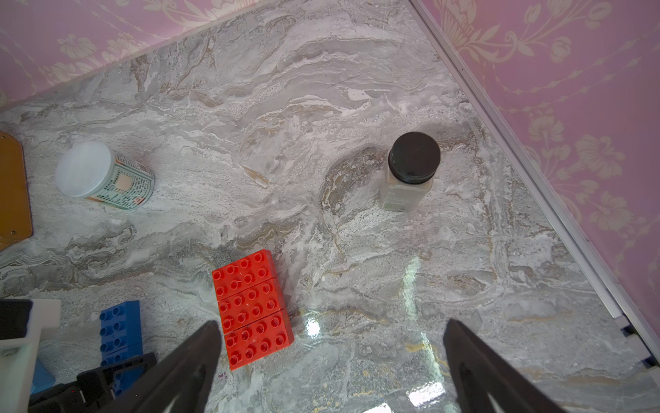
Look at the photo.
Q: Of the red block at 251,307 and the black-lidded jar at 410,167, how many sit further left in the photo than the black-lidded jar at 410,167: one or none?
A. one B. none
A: A
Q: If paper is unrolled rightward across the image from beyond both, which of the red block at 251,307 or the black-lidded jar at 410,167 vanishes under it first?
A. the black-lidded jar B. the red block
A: B
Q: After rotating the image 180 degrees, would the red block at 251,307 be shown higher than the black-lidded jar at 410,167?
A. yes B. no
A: A
